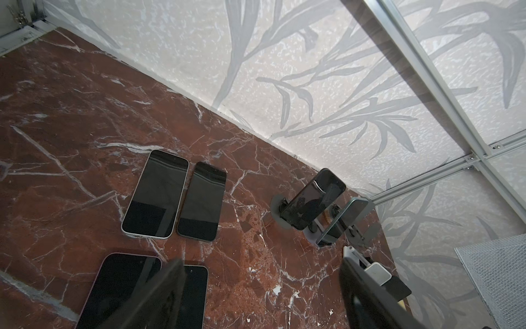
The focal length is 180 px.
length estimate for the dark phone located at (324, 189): 14.4 centimeters
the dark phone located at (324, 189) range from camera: 39.5 centimeters
